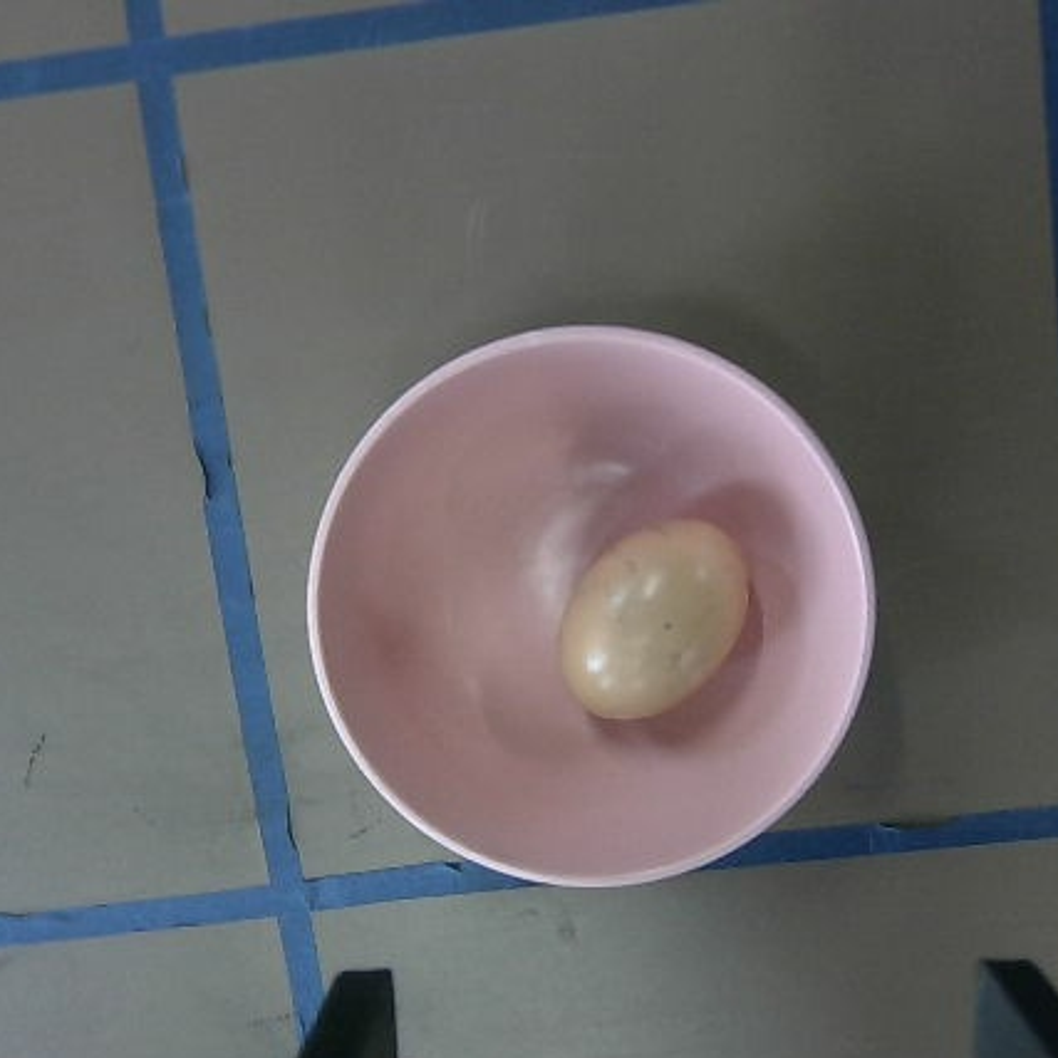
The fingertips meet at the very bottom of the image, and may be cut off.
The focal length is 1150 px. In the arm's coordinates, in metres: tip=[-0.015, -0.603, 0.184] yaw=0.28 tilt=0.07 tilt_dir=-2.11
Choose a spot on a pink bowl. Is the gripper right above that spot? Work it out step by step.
Pink bowl: pixel (563, 439)
Where the gripper would land: (661, 725)
Error right in the image: about -0.025 m
Error up in the image: about 0.078 m
Image right, in the arm's axes = (cos(yaw), sin(yaw)) = (cos(0.28), sin(0.28)) = (0.961, 0.276)
Image up, in the arm's axes = (-sin(yaw), cos(yaw)) = (-0.276, 0.961)
Move = error right * image right + error up * image up = -0.025 * (0.961, 0.276) + 0.078 * (-0.276, 0.961) = (-0.046, 0.068) m
Goal = tip + move = (-0.015, -0.603) + (-0.046, 0.068) = (-0.061, -0.535) m
Distance to move = sqrt((-0.046)^2 + 0.068^2) = 0.082 m
Lined up (within 0.02 m)? 0.082 >= 0.02, so no
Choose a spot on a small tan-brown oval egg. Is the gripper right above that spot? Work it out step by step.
Small tan-brown oval egg: pixel (657, 613)
Where the gripper would land: (661, 725)
Error right in the image: about 0.000 m
Error up in the image: about 0.034 m
Image right, in the arm's axes = (cos(yaw), sin(yaw)) = (cos(0.28), sin(0.28)) = (0.961, 0.276)
Image up, in the arm's axes = (-sin(yaw), cos(yaw)) = (-0.276, 0.961)
Move = error right * image right + error up * image up = 0.000 * (0.961, 0.276) + 0.034 * (-0.276, 0.961) = (-0.009, 0.033) m
Goal = tip + move = (-0.015, -0.603) + (-0.009, 0.033) = (-0.024, -0.570) m
Distance to move = sqrt((-0.009)^2 + 0.033^2) = 0.034 m
Lined up (within 0.02 m)? 0.034 >= 0.02, so no
